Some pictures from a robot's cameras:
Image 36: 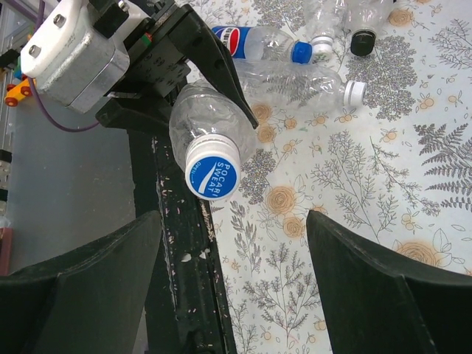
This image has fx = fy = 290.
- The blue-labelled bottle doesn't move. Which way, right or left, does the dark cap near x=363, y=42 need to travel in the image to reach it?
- left
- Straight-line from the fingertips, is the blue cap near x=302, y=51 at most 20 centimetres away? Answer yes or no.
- no
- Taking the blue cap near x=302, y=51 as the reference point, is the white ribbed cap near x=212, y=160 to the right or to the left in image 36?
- left
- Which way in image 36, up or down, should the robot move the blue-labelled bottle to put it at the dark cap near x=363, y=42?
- up
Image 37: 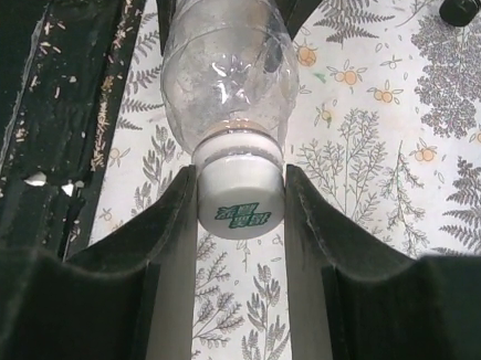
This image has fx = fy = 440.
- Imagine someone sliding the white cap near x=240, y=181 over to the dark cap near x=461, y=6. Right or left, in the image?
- right
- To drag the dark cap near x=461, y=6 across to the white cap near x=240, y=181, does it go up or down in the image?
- down
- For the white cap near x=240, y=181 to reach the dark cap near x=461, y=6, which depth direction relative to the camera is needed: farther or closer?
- farther
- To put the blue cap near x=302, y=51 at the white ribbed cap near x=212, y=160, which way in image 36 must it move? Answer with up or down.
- down
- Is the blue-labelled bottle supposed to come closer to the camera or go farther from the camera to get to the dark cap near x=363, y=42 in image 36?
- farther
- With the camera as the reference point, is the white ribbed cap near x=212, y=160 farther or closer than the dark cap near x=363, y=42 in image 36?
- closer
